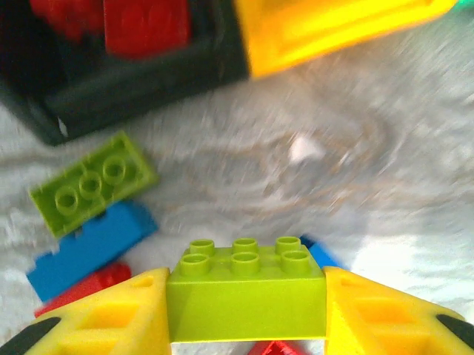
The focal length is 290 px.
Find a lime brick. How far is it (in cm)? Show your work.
Position in the image: (245, 281)
Edges: (166, 292), (325, 287)
Apparent span = sqrt((325 - 166)^2 + (292 - 287)^2) = 159 px
Physical span: about 4.4 cm
Depth = focal length * physical span / apparent span = 290 * 4.4 / 159 = 8.0 cm
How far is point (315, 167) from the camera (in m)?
0.19
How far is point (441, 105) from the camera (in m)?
0.19
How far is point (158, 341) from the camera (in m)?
0.07
